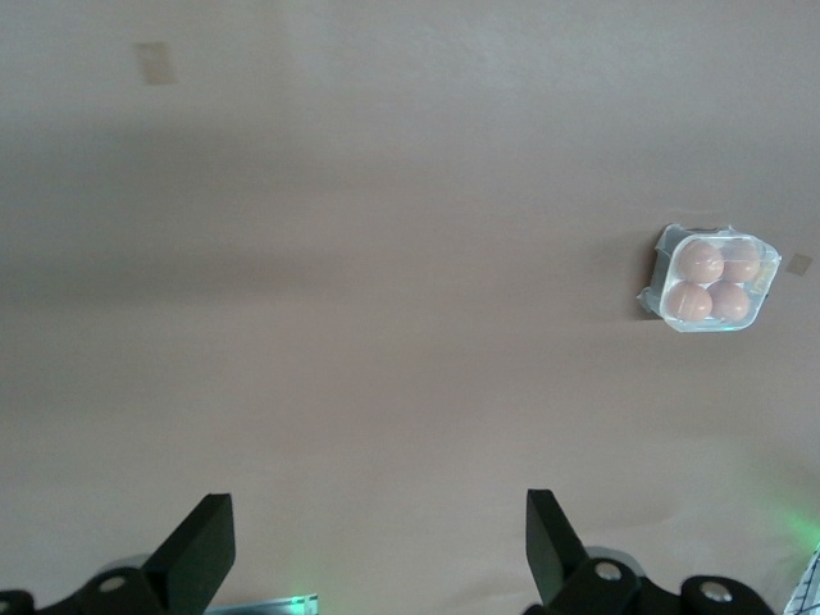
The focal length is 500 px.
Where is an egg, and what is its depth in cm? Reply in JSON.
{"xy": [698, 262], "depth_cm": 48.9}
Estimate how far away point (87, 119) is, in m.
0.393
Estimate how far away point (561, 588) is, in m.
0.103
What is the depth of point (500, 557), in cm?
69.7
